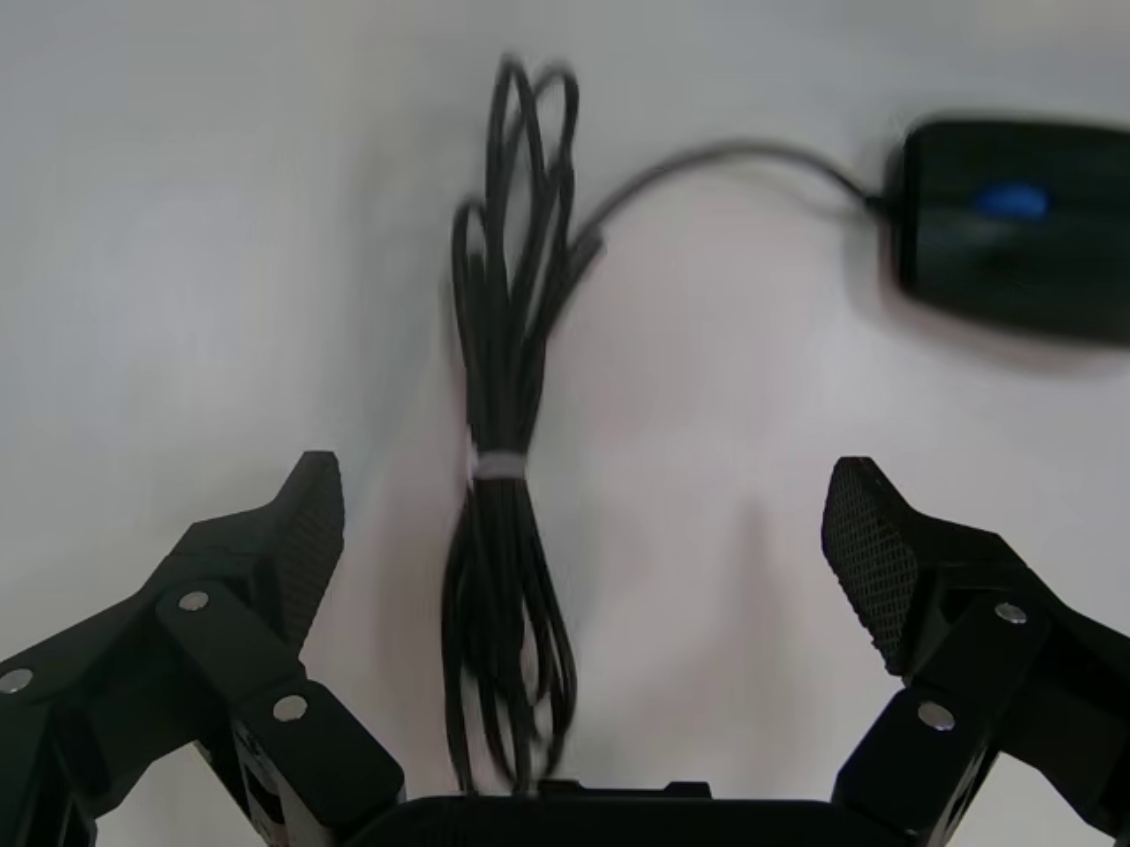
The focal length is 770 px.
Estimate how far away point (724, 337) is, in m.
0.213
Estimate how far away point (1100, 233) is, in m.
0.210
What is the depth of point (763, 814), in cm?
6.8
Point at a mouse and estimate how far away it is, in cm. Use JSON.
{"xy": [1063, 224], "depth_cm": 21.0}
